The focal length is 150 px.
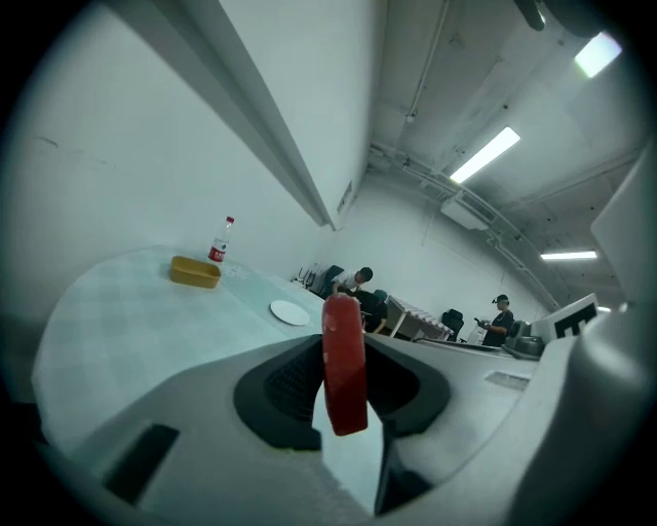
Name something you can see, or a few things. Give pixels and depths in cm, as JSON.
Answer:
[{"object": "plate", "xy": [290, 312], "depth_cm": 55.8}]

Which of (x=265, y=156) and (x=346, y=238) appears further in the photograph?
(x=346, y=238)

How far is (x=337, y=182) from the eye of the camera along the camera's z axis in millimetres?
1683

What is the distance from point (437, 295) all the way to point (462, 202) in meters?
1.951

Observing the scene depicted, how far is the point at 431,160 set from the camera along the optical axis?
84.23 inches

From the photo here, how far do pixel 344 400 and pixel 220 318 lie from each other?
41.1 cm

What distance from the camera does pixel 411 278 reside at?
2990 mm

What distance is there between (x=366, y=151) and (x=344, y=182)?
37.63 inches

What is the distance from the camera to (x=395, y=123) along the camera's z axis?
165.6cm

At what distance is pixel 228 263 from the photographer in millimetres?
708

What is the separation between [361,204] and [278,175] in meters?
2.438

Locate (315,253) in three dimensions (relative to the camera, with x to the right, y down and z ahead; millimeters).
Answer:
(-274, -150, 2858)

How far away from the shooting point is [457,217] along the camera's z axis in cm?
261.1

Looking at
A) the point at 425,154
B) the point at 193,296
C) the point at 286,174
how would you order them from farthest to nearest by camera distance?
the point at 425,154 > the point at 286,174 > the point at 193,296

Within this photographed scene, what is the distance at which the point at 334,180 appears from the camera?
1570 mm

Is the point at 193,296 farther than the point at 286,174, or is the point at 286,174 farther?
the point at 286,174

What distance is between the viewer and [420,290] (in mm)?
2974

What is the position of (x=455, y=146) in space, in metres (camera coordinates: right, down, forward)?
(1.841, -1.698, 1.597)
